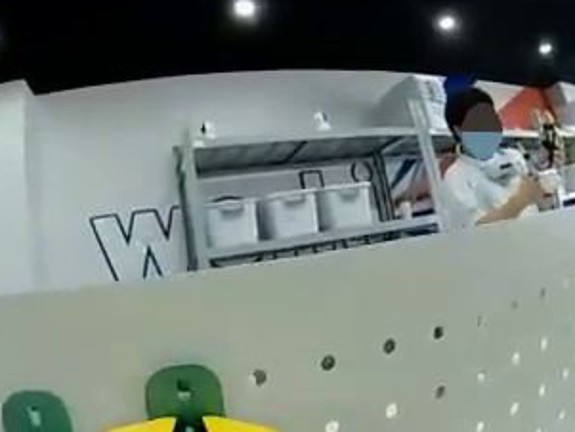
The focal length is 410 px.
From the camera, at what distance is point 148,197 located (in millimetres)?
2492

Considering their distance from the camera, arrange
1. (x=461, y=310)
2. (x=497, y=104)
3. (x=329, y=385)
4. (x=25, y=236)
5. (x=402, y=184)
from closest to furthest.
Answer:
(x=329, y=385)
(x=461, y=310)
(x=25, y=236)
(x=402, y=184)
(x=497, y=104)

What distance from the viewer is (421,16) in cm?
298.7

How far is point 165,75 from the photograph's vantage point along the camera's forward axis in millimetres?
2807

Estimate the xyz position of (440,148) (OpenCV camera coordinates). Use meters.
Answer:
(1.192, -0.508, 2.922)

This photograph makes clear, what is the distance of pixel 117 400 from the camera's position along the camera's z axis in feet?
0.370

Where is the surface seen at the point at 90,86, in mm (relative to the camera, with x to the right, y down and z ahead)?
(-1349, -941, 2518)

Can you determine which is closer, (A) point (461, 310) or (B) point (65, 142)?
(A) point (461, 310)

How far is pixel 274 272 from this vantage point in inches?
5.34

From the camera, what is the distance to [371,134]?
2.462 meters

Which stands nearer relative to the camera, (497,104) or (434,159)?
(434,159)

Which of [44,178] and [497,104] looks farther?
[497,104]

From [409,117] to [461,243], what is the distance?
275.7cm

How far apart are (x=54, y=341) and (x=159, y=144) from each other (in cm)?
264.5

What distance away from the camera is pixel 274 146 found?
2.286 metres

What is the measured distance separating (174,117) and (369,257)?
2.718m

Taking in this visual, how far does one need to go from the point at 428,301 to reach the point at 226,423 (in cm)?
9.2

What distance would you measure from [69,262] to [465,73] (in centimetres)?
398.7

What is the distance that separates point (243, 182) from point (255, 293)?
2.587m

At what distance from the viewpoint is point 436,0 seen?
9.365 feet

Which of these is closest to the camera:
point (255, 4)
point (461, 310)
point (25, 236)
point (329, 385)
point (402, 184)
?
point (329, 385)

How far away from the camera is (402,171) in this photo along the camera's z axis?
3.090 m

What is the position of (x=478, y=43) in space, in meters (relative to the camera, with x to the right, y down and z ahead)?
(1.974, -1.642, 3.405)
